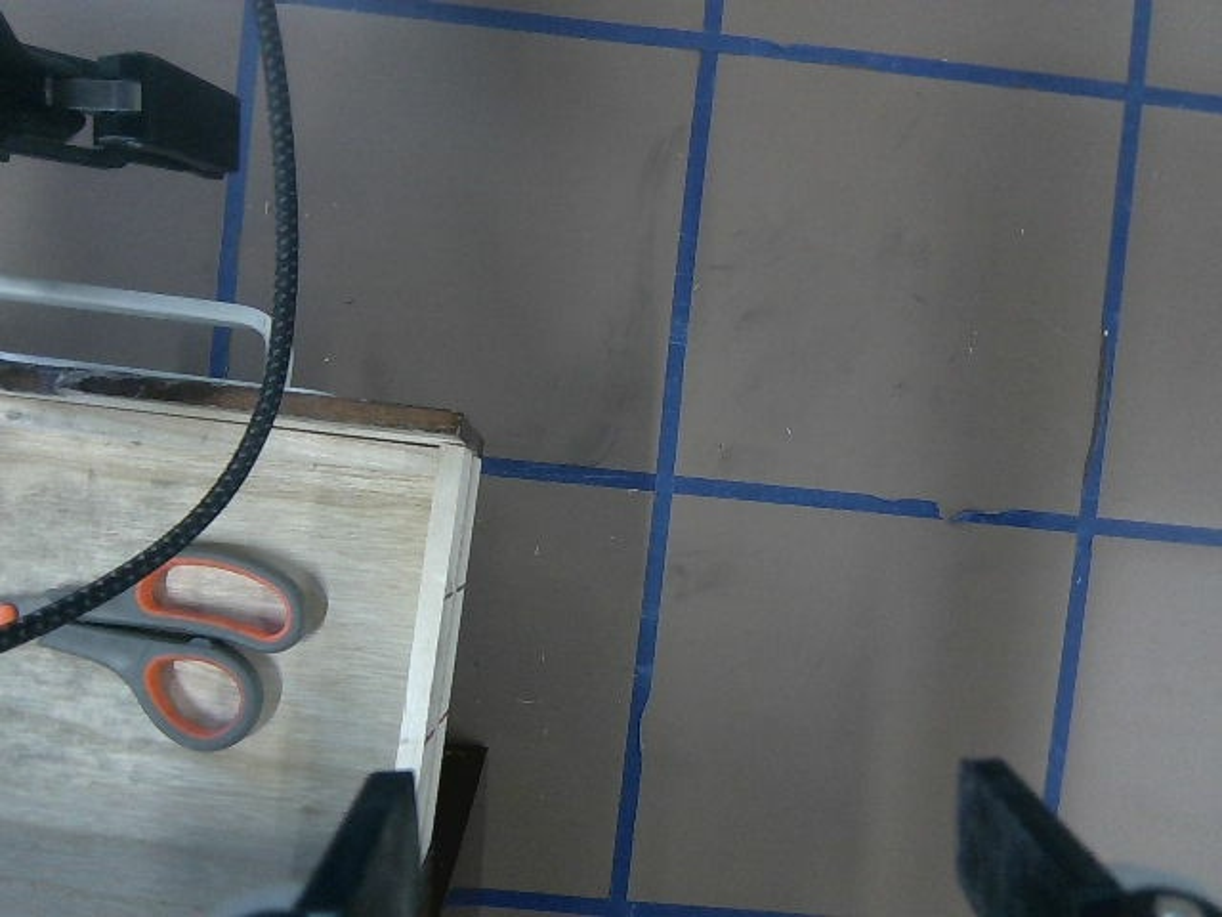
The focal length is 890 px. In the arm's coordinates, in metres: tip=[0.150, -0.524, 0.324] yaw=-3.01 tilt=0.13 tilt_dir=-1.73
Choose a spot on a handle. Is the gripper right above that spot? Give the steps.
Handle: pixel (146, 606)
Spot straight below the gripper: (616, 574)
Offset right in the picture ≈ -0.195 m
Offset up in the picture ≈ 0.007 m (measured parallel to the ground, though from here the point appears below the landing spot)
Picture right, in the arm's axes = (cos(yaw), sin(yaw)) = (cos(-3.01), sin(-3.01)) = (-0.991, -0.131)
Picture up, in the arm's axes = (-sin(yaw), cos(yaw)) = (0.131, -0.991)
Move = offset right × picture right + offset up × picture up = -0.195 × (-0.991, -0.131) + 0.007 × (0.131, -0.991) = (0.194, 0.019) m
Goal = tip + move = (0.150, -0.524) + (0.194, 0.019) = (0.344, -0.505) m
Length of the move = √(0.194² + 0.019²) = 0.195 m
Lined up (within 0.02 m)? 0.195 ≥ 0.02, so no
